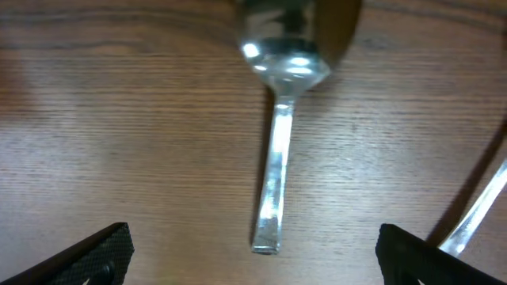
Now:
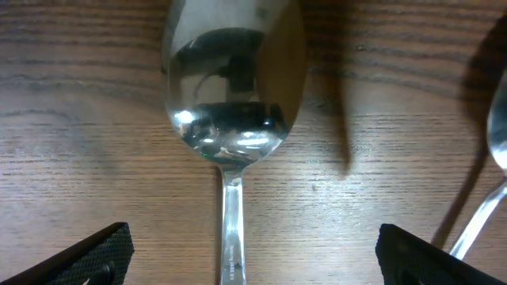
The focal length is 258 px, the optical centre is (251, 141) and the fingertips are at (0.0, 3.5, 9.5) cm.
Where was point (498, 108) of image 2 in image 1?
out of view
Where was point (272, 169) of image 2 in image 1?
[317, 106]
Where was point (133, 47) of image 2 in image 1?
out of view
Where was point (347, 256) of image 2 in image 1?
[378, 200]
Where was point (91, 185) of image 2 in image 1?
[150, 118]
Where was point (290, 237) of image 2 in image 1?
[326, 178]
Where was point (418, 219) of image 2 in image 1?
[450, 164]
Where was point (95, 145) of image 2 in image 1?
[159, 77]
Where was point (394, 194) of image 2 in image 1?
[429, 136]
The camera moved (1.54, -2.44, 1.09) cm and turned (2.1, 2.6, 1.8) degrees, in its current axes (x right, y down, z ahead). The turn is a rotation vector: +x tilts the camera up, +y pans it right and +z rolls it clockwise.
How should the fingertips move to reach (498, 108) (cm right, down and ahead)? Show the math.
Match in image 1: out of view, so can't triangulate
Depth by eye ≈ 8.8 cm
Right of the camera = (x − centre x) × depth ÷ focal length = (498 − 251) × 8.8 ÷ 258 = 8.4 cm
Down from the camera = (y − centre y) × depth ÷ focal length = (108 − 141) × 8.8 ÷ 258 = -1.1 cm
Offset = (right, down, depth) − fingertips = (8.4, -1.1, 8.8) − (0.0, 3.5, 9.5) = (8.4, -4.6, -0.7) cm
If I closed now, would that point be between the fingertips? no
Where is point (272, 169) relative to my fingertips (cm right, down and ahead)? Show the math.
Match in image 1: (317, 106)
Lens distortion: small
Corrected for the turn = (317, 106) rotated by (-2.1, -2.6, -1.8) degrees = (303, 114)
Parallax in y = 114 − 169 = -55 px
Pixels from centre = 114 − 141 = -27 px
Depth = (focal length × move down − pixels from centre × move ahead) ÷ parallax = (258 × (-2.44) − (-27) × 1.09) ÷ (-55) = (-629.52 − (-29.43)) ÷ (-55) = -600.09 ÷ (-55) = 10.9 cm
Right of the camera = (x − centre x) × depth ÷ focal length = (272 − 251) × 10.9 ÷ 258 = 0.9 cm
Down from the camera = (y − centre y) × depth ÷ focal length = (169 − 141) × 10.9 ÷ 258 = 1.2 cm
Offset = (right, down, depth) − fingertips = (0.9, 1.2, 10.9) − (0.0, 3.5, 9.5) = (0.9, -2.3, 1.4) cm
If I closed now, would that point be between the fingertips? no
